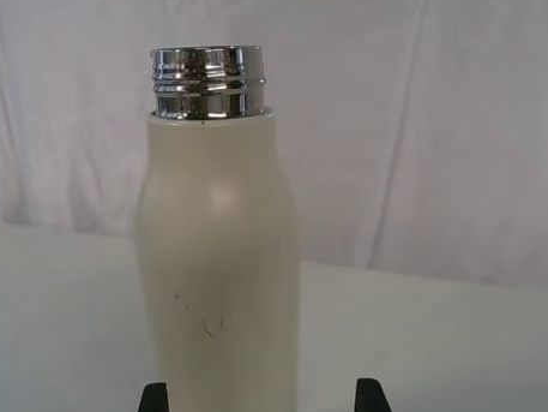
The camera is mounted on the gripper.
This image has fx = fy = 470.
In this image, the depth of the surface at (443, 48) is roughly 47 cm.
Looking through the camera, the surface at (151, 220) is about 17 cm away.
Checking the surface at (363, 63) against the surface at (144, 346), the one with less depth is the surface at (144, 346).
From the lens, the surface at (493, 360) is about 36 cm away.
